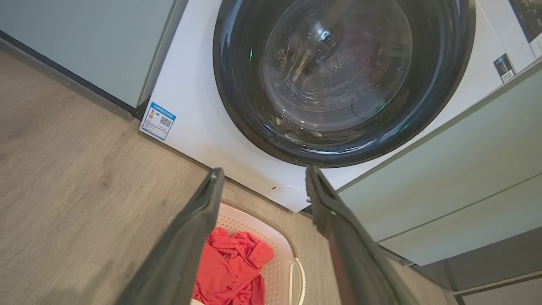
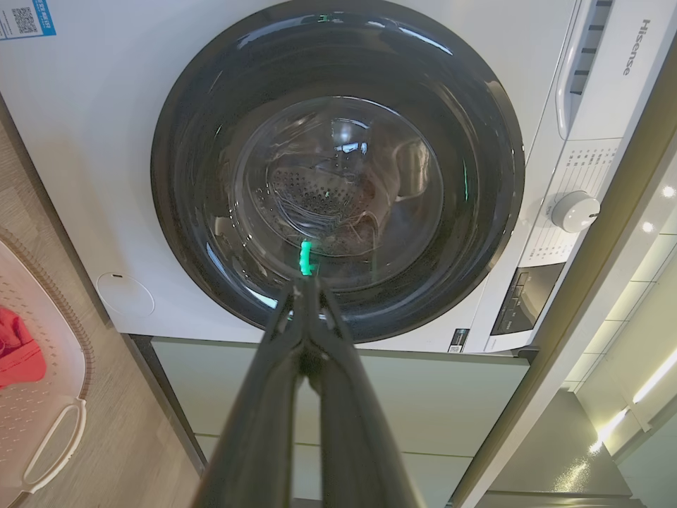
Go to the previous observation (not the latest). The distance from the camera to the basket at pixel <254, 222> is 51.3 cm.
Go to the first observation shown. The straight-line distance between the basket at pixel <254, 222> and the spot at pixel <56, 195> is 42.8 cm.
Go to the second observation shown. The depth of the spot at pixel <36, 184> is 49.6 cm.
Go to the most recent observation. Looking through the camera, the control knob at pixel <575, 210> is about 44.1 cm away.
